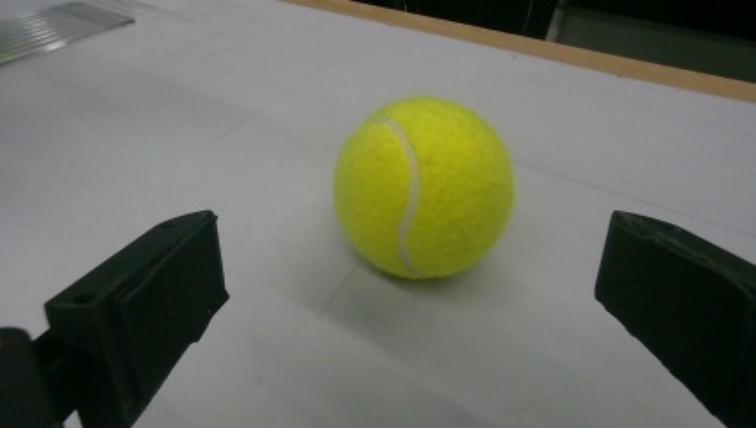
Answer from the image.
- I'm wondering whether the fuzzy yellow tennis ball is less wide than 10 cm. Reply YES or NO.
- YES
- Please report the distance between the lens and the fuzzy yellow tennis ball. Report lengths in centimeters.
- 11.6 cm
